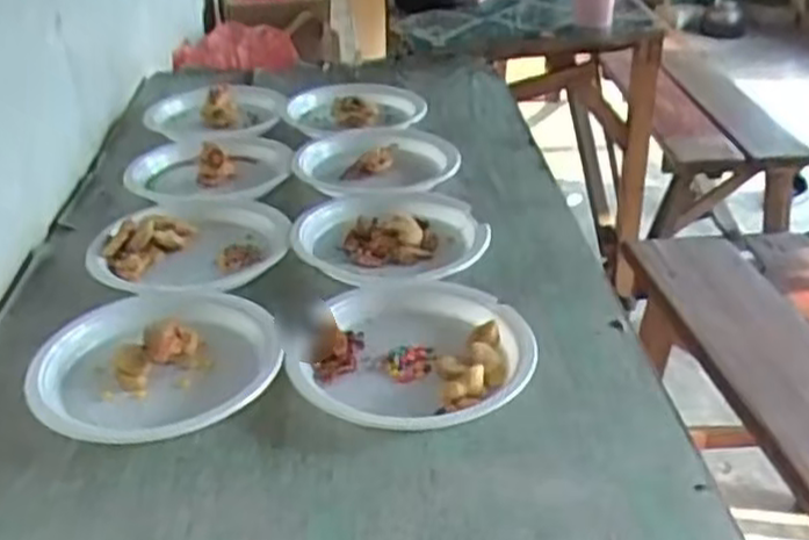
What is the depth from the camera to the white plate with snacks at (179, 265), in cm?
88.9
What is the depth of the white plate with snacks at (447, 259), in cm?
90.8
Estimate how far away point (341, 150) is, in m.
1.056
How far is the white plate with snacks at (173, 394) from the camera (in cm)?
71.9
